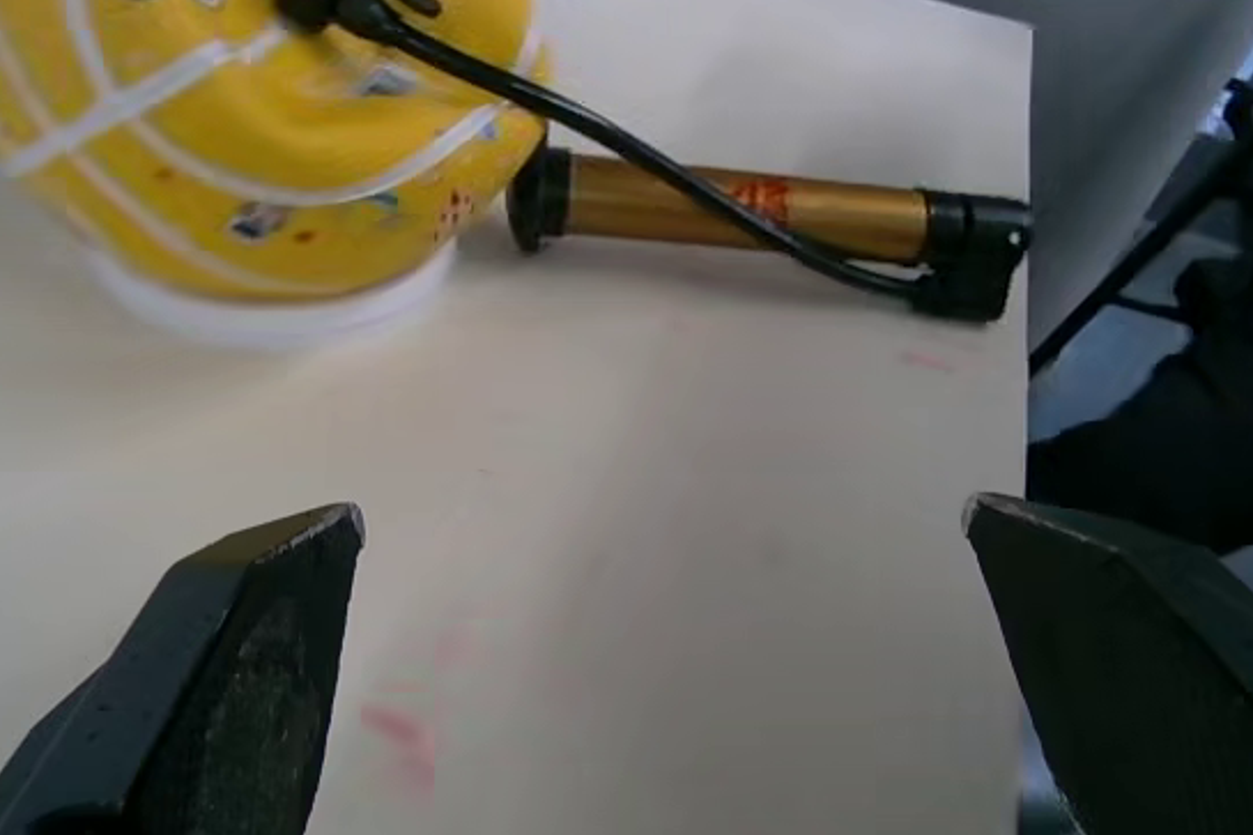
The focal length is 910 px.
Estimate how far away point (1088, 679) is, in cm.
8.0
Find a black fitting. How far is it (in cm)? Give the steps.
Location: (978, 233)
Edges: (966, 320), (979, 197)
Span in the image = √((979 − 966)² + (320 − 197)²) = 124 px
True span ≈ 4.3 cm
Depth = focal length × true span / span in the image = 910 × 4.3 / 124 = 31.6 cm
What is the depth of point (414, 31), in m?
0.24
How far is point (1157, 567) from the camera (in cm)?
7.4
